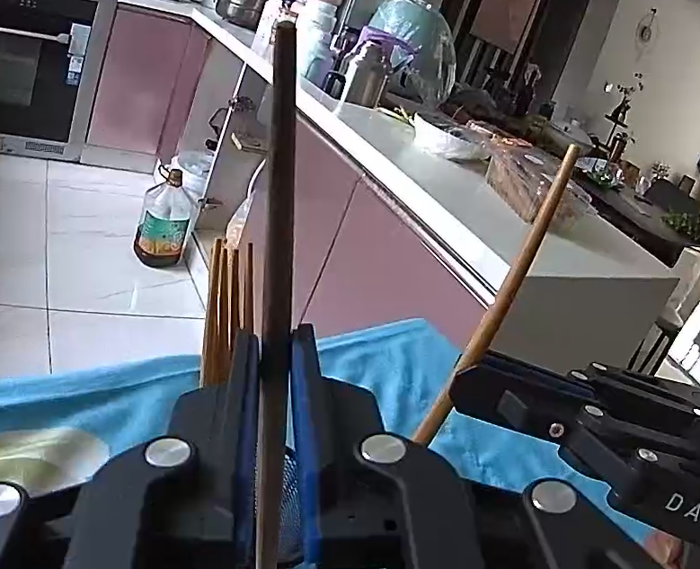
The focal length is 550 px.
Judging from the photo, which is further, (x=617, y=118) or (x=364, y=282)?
(x=617, y=118)

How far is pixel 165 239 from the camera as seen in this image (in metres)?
1.819

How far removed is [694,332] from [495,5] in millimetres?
3135

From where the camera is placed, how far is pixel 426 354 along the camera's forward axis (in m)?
0.637

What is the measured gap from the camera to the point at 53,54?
73.97 inches

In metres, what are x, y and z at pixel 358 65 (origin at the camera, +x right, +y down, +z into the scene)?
(0.032, -0.549, 1.323)

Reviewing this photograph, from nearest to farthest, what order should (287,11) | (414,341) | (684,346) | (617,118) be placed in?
(414,341) → (287,11) → (684,346) → (617,118)

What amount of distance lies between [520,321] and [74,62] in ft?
6.678

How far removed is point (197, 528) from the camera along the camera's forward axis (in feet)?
0.239

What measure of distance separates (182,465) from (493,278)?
0.722 metres

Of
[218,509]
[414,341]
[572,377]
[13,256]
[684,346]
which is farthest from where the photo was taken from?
[684,346]

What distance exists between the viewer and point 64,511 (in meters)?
0.073

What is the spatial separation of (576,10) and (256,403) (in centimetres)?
495.1

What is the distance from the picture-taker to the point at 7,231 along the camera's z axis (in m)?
1.639

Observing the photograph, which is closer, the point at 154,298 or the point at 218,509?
the point at 218,509

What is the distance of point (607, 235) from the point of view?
1.142 metres

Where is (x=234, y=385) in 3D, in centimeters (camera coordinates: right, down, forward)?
(-2.1, 1.9, 10.1)

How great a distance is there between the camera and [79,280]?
5.333 feet

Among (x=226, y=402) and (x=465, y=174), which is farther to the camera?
(x=465, y=174)

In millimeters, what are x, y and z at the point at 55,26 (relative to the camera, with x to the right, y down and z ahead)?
(-1168, -1015, 1809)

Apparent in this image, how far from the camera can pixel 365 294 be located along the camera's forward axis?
1042 millimetres

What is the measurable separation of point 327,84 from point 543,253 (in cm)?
74.9

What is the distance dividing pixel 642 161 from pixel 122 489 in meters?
5.581
